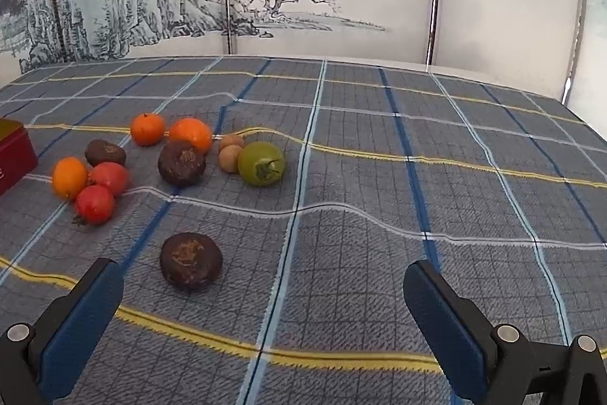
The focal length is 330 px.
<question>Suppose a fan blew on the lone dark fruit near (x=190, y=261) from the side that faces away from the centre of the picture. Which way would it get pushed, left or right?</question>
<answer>right</answer>
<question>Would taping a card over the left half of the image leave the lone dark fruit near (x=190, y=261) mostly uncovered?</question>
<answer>no</answer>
